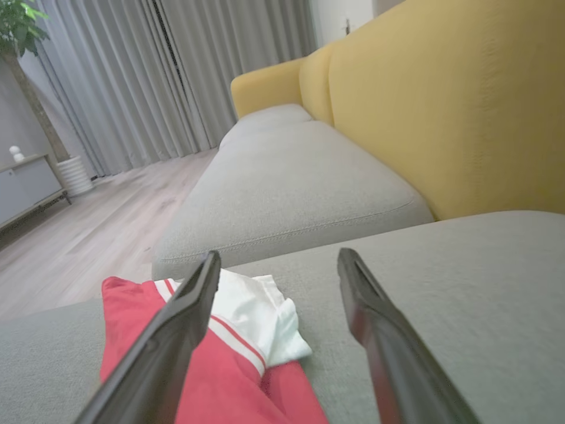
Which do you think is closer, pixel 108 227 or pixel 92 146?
pixel 108 227

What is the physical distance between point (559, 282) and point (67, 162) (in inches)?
137.22

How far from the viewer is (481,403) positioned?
0.552 feet

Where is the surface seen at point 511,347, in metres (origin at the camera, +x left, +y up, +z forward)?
(-0.162, -0.096, 0.198)

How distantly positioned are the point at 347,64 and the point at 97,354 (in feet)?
3.606

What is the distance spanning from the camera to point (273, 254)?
0.528 metres

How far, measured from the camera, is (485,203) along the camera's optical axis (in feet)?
1.594

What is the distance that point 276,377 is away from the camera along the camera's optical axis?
192mm

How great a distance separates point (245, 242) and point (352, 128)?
739 millimetres

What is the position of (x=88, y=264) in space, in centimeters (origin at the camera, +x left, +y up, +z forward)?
(96.7, -25.8, 139.4)

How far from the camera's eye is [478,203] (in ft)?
1.610

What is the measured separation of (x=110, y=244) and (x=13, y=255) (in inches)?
32.37

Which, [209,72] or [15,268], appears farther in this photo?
[209,72]

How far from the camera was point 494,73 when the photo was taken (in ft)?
1.354

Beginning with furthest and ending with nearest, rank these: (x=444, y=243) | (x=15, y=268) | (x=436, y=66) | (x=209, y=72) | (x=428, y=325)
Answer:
(x=209, y=72) → (x=15, y=268) → (x=436, y=66) → (x=444, y=243) → (x=428, y=325)

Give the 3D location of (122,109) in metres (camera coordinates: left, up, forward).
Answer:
(1.834, 1.178, 3.359)

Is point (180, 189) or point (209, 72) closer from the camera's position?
point (180, 189)

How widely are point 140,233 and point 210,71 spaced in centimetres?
236.1

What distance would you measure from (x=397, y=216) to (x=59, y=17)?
4.064 meters

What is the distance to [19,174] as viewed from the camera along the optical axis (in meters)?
2.175

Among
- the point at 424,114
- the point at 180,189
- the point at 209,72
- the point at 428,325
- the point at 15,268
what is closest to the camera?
the point at 428,325

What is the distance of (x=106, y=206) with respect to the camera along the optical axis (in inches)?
89.99

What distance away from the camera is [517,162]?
1.480ft
